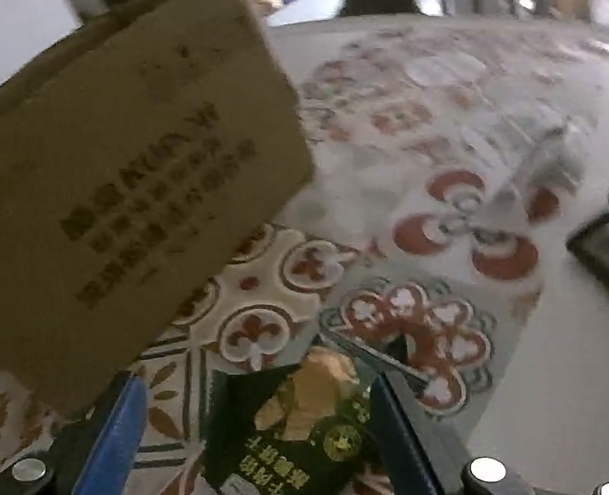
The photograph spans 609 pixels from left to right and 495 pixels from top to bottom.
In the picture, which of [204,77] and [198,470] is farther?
[204,77]

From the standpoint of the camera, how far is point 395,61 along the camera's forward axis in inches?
16.79

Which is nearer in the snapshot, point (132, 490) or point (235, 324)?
point (132, 490)

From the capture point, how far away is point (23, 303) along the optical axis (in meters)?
0.182

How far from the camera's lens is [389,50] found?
1.479 feet

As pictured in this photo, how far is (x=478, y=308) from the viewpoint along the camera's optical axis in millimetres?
203

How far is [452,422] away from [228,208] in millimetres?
169

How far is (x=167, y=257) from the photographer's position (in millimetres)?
241

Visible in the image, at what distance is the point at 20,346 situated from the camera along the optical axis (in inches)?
7.30

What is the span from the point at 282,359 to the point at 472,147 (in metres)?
0.186

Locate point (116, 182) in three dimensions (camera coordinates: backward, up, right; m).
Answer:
(-0.204, 0.031, -0.088)

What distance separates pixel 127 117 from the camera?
199mm

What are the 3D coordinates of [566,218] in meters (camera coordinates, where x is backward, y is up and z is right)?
(-0.222, 0.016, 0.142)

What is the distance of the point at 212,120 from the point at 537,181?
18.4 centimetres

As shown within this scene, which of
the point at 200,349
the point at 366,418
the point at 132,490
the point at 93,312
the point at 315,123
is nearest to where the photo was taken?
the point at 366,418

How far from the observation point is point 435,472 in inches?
3.01

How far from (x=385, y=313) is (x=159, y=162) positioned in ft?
0.434

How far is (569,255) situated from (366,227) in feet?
0.379

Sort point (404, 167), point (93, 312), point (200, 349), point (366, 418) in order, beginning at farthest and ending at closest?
point (404, 167) → point (200, 349) → point (93, 312) → point (366, 418)

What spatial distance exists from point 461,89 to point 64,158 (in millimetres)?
300

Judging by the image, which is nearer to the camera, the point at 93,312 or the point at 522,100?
the point at 93,312

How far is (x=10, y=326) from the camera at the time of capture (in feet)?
0.587

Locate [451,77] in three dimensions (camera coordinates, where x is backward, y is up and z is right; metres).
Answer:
(-0.369, 0.145, 0.129)
